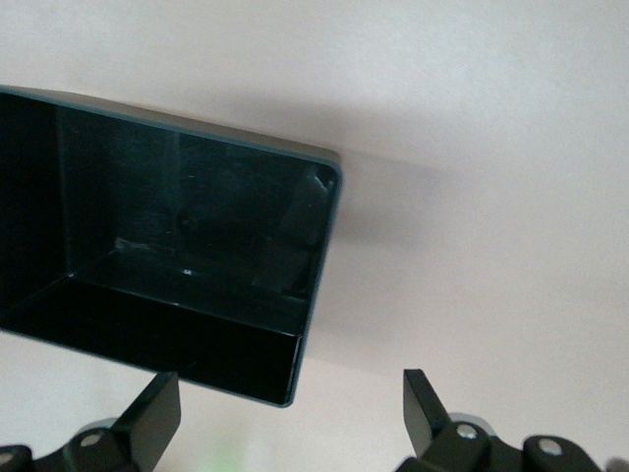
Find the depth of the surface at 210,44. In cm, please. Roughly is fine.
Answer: 35 cm
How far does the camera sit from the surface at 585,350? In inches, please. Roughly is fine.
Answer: 16 in
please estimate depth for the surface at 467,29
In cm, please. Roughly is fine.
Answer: 32 cm
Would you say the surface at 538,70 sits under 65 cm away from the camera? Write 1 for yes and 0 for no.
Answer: 1
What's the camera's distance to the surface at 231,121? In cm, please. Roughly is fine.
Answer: 38 cm
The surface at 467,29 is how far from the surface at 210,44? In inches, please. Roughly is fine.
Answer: 9 in
